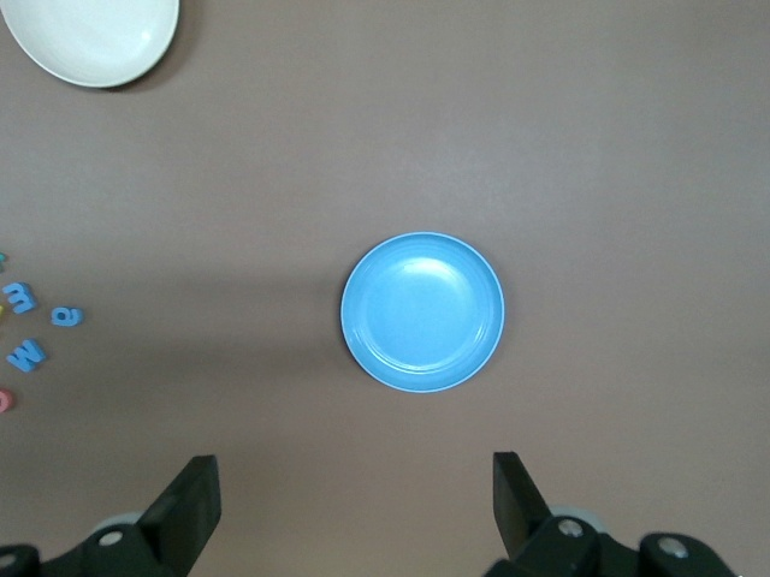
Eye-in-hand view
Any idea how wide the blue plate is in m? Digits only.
0.196
